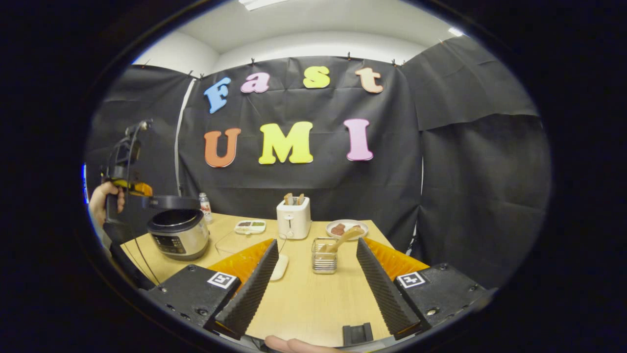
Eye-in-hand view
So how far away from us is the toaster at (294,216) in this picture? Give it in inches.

24.4 inches

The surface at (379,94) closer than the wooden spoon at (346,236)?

no

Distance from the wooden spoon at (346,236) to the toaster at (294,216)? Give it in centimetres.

29.1 centimetres

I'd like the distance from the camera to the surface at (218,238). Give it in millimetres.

571 millimetres

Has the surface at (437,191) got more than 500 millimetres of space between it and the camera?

yes

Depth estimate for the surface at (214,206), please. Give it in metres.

0.902 metres

